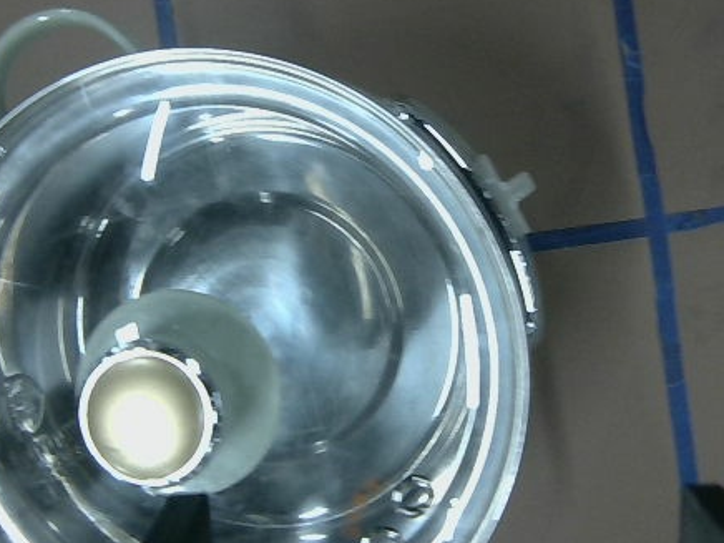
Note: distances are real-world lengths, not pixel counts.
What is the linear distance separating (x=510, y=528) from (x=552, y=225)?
0.541 ft

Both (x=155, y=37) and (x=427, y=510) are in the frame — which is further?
(x=155, y=37)

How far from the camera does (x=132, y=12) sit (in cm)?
41.6

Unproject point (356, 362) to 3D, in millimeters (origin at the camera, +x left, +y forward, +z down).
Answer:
(3, 370, 43)

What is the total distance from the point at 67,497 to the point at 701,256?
32.2 centimetres

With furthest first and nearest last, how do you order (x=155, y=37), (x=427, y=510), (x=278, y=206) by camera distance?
(x=155, y=37) → (x=278, y=206) → (x=427, y=510)

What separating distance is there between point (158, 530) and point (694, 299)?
33.5 centimetres

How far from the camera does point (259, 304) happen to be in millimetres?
372

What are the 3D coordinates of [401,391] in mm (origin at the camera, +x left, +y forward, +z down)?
(-18, 363, 56)

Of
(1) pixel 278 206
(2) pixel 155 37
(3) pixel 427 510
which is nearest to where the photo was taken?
(3) pixel 427 510

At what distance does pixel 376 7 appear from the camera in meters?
0.399

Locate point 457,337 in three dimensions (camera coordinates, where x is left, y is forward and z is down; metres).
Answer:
(-0.040, 0.321, 0.027)

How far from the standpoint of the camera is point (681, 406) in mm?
402

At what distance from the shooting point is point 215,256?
0.372 m

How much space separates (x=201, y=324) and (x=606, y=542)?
27.5 cm

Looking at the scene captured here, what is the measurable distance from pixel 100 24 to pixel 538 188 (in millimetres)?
252

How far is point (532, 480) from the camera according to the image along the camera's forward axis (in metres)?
0.417

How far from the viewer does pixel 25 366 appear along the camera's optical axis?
1.131 feet

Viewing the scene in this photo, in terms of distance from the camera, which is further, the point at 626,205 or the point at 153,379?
the point at 626,205

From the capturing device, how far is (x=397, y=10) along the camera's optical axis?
0.398 m

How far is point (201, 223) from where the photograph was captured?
0.366 meters

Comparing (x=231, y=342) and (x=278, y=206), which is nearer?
(x=231, y=342)

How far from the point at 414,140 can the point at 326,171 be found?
0.230 ft
